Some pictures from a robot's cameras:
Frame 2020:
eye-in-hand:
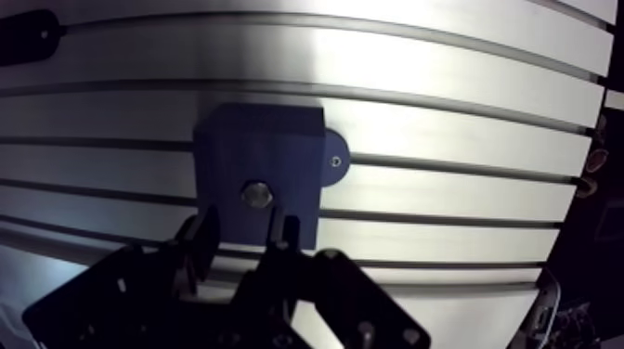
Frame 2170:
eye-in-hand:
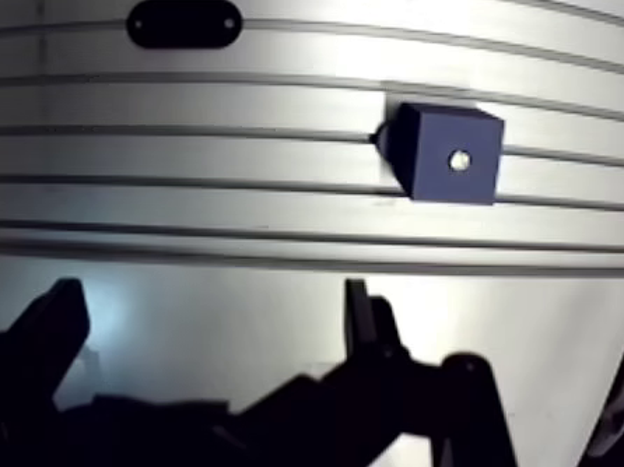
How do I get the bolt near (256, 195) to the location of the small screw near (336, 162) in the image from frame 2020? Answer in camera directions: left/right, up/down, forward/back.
Right: 5.0cm, up: 2.3cm, forward: 5.9cm.
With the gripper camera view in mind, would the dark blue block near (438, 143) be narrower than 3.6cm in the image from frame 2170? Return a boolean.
False
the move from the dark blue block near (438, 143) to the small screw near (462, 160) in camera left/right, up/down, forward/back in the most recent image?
Right: 2.1cm, down: 1.3cm, forward: 0.5cm.
